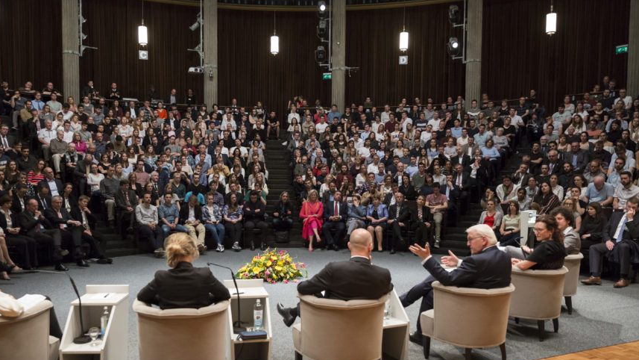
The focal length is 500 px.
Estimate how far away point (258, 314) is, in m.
3.70
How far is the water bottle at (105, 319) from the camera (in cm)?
341.0
